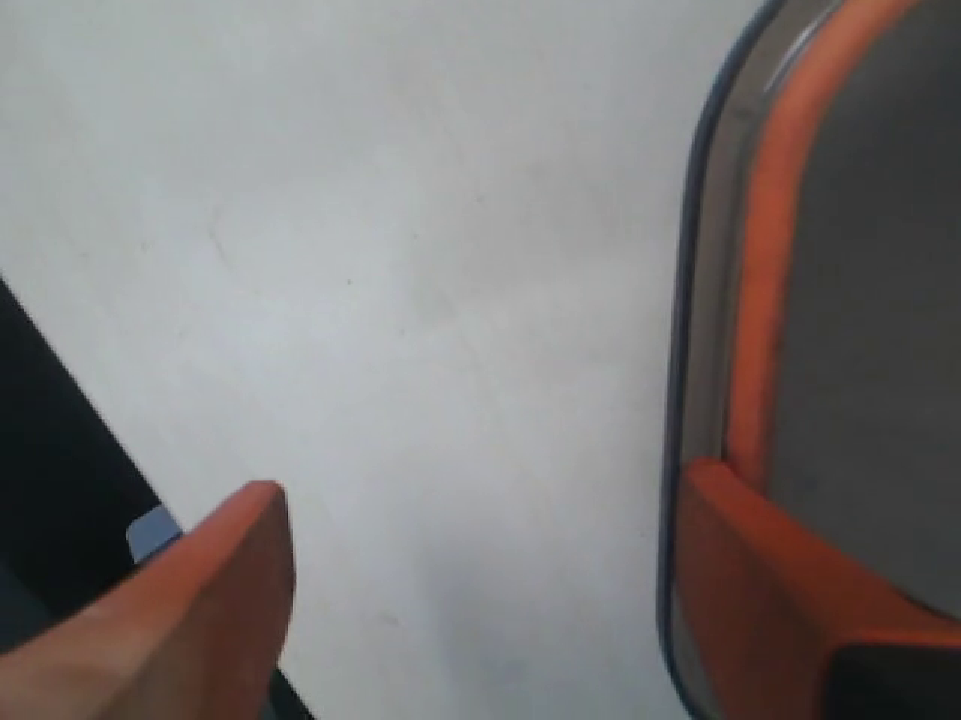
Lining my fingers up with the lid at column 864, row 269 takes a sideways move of 69 millimeters to the right.
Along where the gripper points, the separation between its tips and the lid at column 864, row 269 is 30 millimeters.
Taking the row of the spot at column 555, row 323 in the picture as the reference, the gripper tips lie below it.
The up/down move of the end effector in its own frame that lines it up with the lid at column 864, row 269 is 36 millimeters up.
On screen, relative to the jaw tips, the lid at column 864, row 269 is higher.
